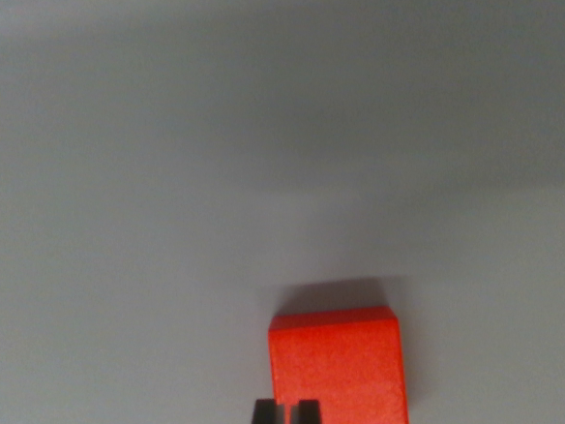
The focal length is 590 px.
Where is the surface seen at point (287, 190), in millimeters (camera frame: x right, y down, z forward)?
(2, -8, 217)

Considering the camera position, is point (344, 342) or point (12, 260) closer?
point (344, 342)

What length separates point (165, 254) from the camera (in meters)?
0.220

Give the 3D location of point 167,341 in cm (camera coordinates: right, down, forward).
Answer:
(-4.3, 4.8, 22.1)

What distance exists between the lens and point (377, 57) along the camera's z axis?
0.214m

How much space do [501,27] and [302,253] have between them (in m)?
0.107

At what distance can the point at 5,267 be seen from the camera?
0.222m

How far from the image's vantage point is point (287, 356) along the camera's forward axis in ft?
0.659

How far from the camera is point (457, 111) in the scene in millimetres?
214

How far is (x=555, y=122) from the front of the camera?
21.3 cm

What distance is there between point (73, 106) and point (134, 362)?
9.7 cm

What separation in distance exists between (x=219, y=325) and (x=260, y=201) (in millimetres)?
49

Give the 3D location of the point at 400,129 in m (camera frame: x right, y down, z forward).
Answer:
(0.043, -0.030, 0.215)

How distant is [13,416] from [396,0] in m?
0.208

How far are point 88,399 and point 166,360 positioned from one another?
33mm

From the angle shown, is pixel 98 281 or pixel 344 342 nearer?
pixel 344 342

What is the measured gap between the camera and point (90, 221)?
22.0 cm

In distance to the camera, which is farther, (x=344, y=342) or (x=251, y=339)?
(x=251, y=339)

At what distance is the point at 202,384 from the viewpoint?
22.1 centimetres

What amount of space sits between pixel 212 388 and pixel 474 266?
107mm

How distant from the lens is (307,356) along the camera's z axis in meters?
0.200
